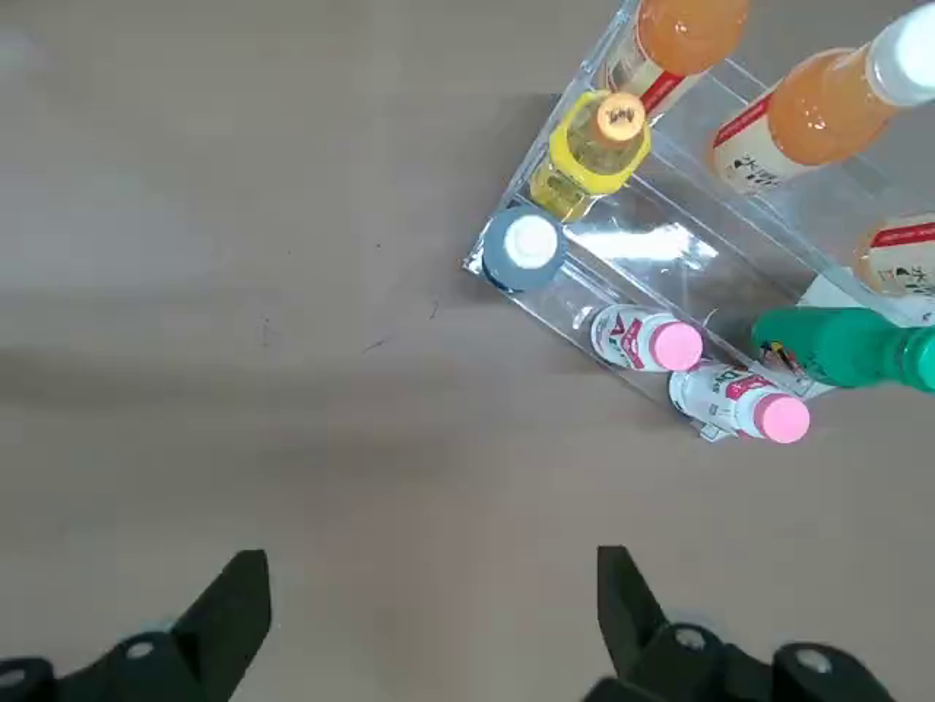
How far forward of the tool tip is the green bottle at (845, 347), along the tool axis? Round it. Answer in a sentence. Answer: The along-axis distance from the fingertips to the green bottle at (845, 347) works out to 11 in.
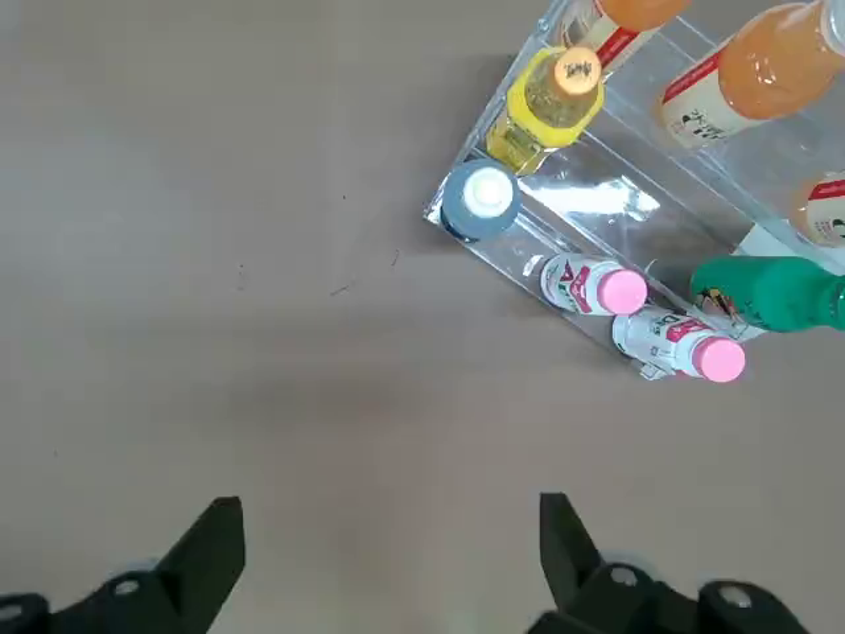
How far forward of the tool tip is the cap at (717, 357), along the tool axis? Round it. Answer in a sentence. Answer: The along-axis distance from the fingertips to the cap at (717, 357) works out to 12 in.
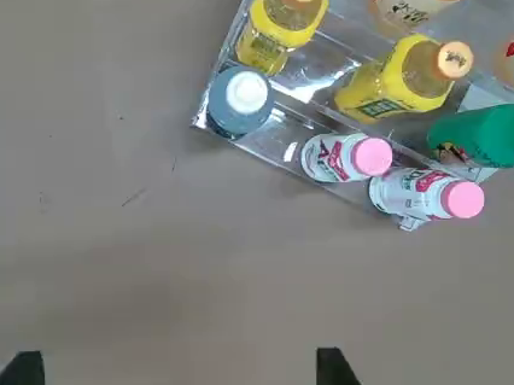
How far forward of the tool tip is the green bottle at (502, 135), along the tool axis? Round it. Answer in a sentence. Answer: The along-axis distance from the fingertips to the green bottle at (502, 135) works out to 12 in.
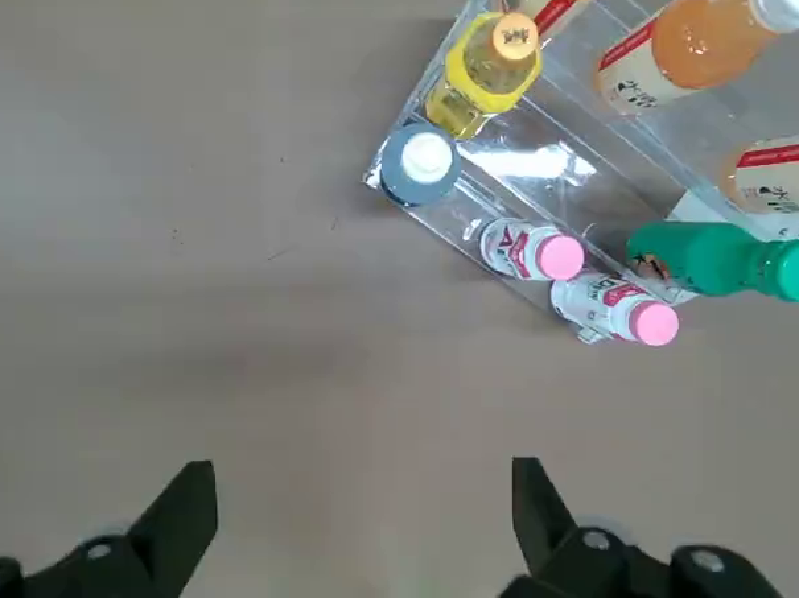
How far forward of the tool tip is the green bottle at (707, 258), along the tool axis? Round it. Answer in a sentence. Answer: The along-axis distance from the fingertips to the green bottle at (707, 258) works out to 11 in.
